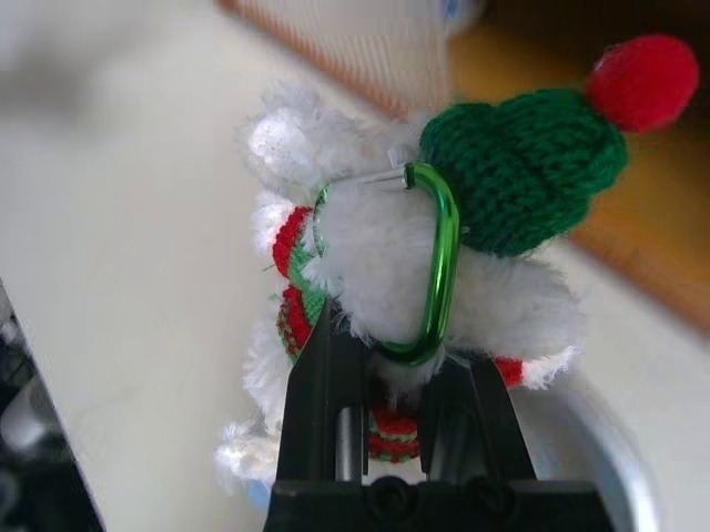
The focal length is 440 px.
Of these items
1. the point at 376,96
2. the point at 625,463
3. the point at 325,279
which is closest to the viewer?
the point at 325,279

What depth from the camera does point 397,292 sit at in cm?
7.3

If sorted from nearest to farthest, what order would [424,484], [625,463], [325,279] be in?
[424,484] → [325,279] → [625,463]

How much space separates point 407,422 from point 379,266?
0.03m

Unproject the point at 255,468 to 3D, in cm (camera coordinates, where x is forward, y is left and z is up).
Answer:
(11.9, 2.6, -5.5)

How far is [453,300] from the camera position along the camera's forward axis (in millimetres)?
75

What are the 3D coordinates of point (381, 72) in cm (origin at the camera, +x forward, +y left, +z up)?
(28.4, -2.1, 12.6)

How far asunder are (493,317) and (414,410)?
22 mm

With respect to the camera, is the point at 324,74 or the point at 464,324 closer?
the point at 464,324

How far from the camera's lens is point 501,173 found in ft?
0.23

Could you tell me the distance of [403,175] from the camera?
0.07 meters

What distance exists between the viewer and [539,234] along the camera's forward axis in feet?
0.23

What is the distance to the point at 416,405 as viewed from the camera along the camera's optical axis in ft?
0.26

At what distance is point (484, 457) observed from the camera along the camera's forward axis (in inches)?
2.53

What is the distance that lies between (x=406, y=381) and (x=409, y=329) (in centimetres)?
1.1

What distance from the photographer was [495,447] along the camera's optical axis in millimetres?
65

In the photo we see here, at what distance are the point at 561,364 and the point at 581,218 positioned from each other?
29 millimetres

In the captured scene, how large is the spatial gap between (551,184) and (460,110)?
20 millimetres

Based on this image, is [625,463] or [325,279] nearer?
[325,279]

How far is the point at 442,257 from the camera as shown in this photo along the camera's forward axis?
6.9 centimetres

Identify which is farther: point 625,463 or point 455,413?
point 625,463

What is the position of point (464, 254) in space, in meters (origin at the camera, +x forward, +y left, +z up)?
(0.075, -0.020, 0.002)
